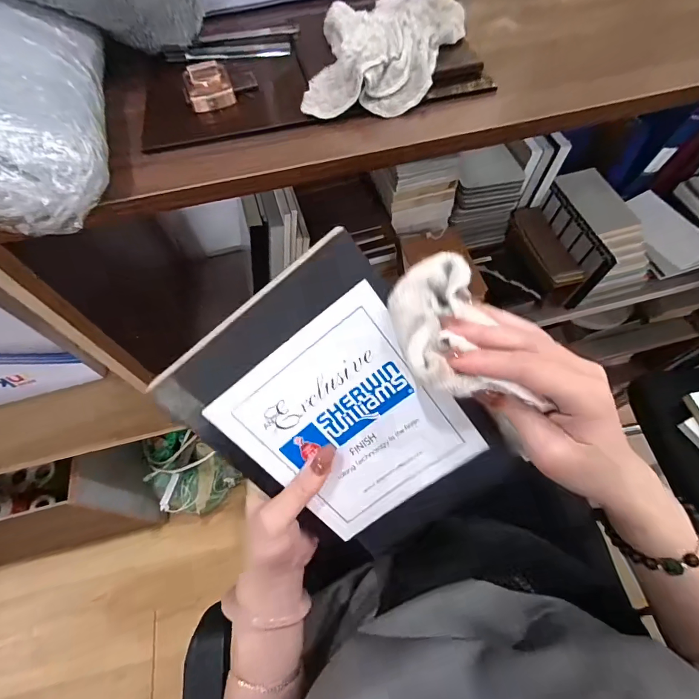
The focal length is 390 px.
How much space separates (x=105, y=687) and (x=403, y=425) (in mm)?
1418

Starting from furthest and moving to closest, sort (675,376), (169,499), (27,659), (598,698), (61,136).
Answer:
(27,659) → (169,499) → (675,376) → (61,136) → (598,698)

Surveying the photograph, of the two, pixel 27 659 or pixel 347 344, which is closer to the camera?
pixel 347 344

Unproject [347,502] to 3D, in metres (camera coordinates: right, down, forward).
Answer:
(-0.001, 0.113, 0.289)

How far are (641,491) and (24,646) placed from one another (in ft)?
4.701

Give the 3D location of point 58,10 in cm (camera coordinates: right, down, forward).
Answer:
(-23.6, -27.4, 31.7)

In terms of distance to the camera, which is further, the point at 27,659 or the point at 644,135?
the point at 27,659

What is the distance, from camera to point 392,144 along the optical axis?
34.1 centimetres

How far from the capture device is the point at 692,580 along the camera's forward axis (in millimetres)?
283

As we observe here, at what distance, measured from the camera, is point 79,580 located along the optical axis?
3.616ft

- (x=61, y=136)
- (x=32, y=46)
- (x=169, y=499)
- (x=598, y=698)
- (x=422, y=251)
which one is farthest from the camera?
(x=169, y=499)

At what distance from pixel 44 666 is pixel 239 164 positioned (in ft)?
4.555

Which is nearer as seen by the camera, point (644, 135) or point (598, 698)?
point (598, 698)

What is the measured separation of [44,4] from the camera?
0.308m

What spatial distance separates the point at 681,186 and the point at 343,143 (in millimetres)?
681

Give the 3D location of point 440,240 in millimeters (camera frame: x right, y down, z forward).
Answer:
(133, -158, 570)

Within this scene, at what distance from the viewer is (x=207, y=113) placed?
0.336 m

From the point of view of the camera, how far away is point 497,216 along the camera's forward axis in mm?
664

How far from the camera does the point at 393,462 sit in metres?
0.282

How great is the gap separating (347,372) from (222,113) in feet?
0.844

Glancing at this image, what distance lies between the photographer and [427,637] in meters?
0.287

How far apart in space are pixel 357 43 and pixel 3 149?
0.255 metres

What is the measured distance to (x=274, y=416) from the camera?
25.5cm
